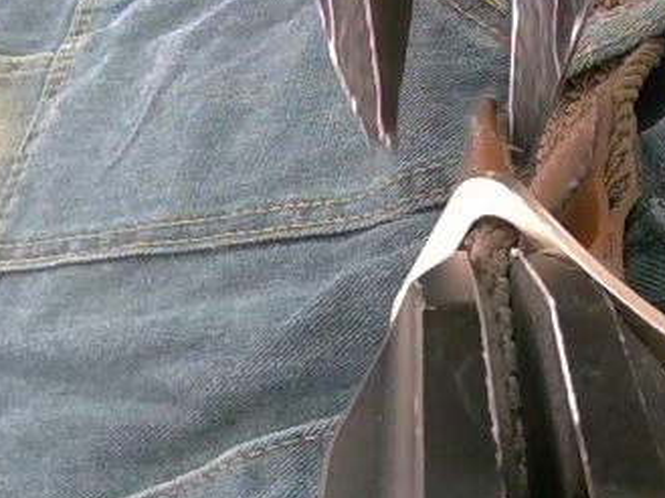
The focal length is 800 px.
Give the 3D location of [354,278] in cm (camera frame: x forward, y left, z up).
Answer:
(18.1, -0.5, -0.6)

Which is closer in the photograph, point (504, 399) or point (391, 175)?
point (504, 399)

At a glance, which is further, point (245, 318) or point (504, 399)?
point (245, 318)

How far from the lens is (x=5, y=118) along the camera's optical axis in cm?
30.7

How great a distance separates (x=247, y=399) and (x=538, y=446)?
120mm

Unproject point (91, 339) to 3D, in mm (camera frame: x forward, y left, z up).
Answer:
(222, 63, -24)

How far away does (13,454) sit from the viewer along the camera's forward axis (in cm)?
21.5

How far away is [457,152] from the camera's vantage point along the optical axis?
0.587 ft

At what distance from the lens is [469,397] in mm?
67

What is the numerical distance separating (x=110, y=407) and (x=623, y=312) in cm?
14.8

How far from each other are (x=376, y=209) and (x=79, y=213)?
111mm

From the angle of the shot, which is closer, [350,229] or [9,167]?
[350,229]

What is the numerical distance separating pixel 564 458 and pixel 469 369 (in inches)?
0.45

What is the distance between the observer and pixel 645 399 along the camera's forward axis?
65 mm

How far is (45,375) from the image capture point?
0.224 metres

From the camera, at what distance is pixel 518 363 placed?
0.077 meters

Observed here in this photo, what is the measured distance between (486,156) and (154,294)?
0.433 feet

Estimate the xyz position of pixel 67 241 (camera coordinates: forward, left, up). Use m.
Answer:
(0.252, 0.079, 0.003)

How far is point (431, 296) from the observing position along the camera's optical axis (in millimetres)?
78

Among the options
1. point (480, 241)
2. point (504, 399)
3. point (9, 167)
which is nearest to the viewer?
point (504, 399)

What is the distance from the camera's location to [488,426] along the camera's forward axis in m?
0.064

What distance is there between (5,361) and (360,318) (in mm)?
117

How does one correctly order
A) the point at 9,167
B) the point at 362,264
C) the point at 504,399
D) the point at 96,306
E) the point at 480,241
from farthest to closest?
the point at 9,167, the point at 96,306, the point at 362,264, the point at 480,241, the point at 504,399
